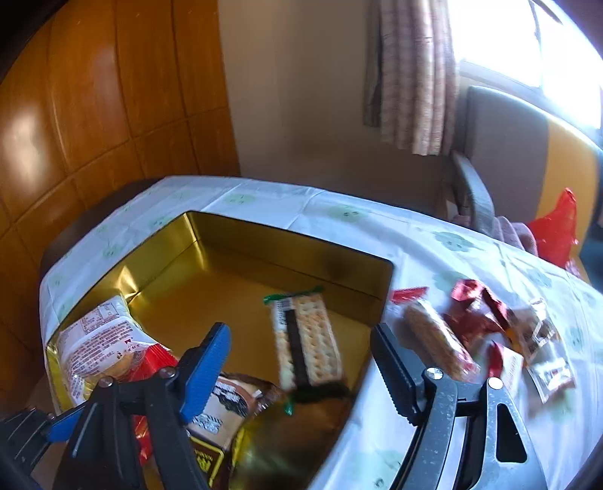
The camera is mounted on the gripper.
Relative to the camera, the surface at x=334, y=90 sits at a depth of 0.989 meters.
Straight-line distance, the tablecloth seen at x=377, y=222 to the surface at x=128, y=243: 0.442 meters.
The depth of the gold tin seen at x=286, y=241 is 0.239 meters.
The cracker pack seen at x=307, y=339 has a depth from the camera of 0.177 meters.
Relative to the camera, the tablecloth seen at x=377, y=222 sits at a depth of 0.320 meters.
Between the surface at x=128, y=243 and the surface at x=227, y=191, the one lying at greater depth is the surface at x=227, y=191.
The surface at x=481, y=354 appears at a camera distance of 0.165 meters.
